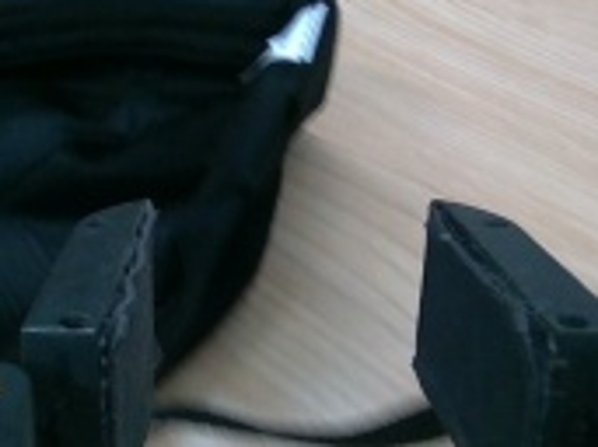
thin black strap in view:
yes
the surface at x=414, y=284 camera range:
221 mm
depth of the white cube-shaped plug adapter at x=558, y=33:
not in frame
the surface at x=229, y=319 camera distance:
213 mm
